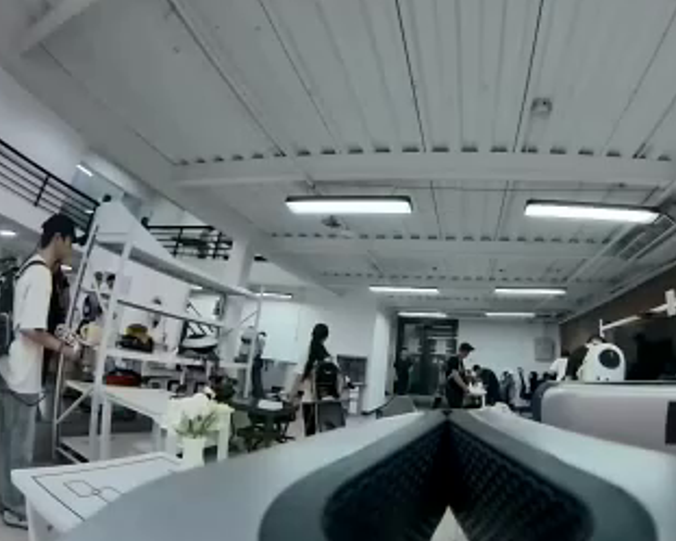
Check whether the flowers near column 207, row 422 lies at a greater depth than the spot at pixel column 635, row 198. nope
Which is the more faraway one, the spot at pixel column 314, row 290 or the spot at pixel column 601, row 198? spot at pixel column 314, row 290
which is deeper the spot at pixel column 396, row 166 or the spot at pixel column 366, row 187 spot at pixel column 366, row 187
